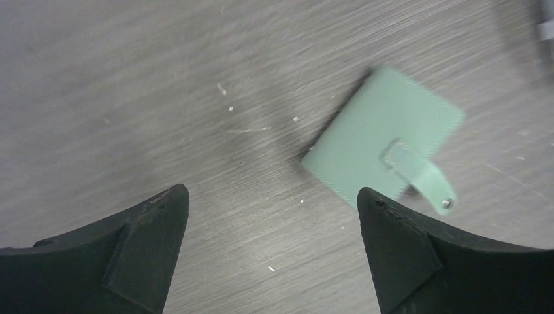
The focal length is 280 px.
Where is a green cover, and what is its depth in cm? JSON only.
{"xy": [395, 114], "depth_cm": 21.8}
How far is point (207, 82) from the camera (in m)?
0.237
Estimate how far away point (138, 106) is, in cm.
23.7
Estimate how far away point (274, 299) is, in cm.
26.4
